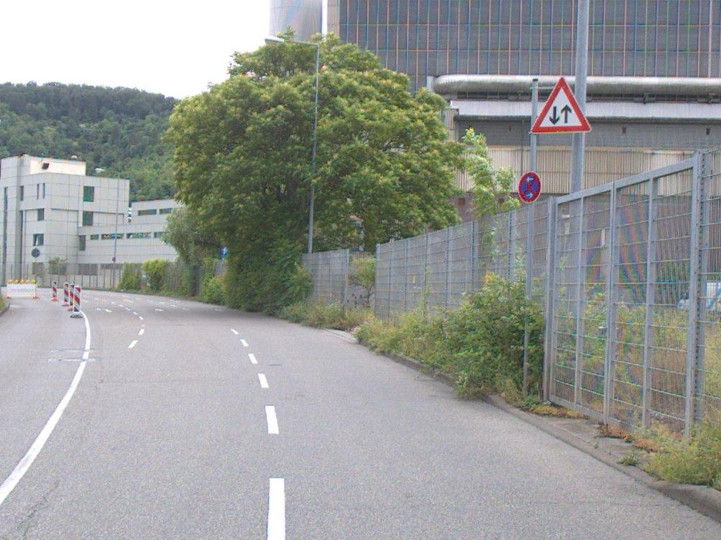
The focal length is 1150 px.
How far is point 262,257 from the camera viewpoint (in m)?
54.9

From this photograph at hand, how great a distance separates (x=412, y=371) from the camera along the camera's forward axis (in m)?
22.0

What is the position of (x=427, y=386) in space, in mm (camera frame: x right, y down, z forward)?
(1086, 1816, 18731)

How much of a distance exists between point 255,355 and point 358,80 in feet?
89.9

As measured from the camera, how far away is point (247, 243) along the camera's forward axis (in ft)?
192

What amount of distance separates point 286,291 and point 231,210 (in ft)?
23.7

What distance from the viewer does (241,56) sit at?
52.9m

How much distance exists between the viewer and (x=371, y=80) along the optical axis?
170ft

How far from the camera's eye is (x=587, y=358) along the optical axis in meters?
13.8

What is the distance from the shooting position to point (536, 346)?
15516 millimetres

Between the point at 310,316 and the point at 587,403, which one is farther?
the point at 310,316

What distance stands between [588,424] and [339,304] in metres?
27.2

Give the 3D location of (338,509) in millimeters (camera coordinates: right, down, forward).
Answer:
(-158, 1630, 8170)

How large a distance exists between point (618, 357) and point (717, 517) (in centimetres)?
450

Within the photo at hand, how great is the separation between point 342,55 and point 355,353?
1263 inches

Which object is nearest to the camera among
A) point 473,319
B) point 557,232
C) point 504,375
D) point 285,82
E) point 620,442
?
point 620,442

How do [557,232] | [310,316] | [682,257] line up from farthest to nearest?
[310,316] → [557,232] → [682,257]

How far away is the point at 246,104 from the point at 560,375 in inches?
1431

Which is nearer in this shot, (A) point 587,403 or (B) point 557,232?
(A) point 587,403

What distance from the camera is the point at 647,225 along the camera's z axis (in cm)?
1185

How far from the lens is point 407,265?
92.3ft

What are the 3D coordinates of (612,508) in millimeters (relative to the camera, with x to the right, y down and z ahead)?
(1851, 1672, 8480)

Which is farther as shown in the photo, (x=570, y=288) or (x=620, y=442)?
(x=570, y=288)
